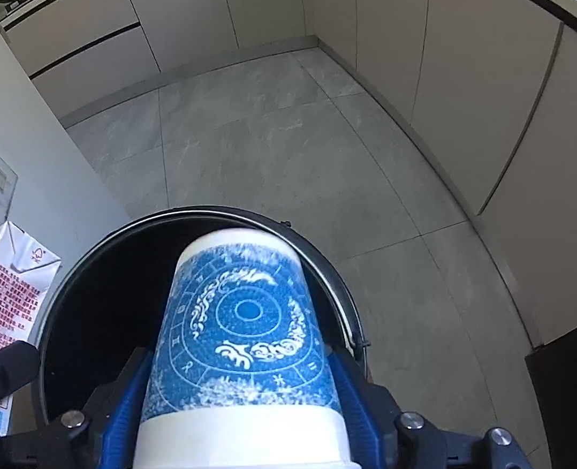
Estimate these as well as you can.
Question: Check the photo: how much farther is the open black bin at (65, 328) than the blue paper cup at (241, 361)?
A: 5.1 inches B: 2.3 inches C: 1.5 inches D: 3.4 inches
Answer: A

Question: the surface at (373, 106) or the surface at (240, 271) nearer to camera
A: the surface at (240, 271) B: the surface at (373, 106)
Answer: A

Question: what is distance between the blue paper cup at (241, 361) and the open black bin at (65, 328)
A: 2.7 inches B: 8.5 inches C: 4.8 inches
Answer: B

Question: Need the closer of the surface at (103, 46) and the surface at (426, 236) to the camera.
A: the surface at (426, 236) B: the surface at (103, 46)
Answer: A

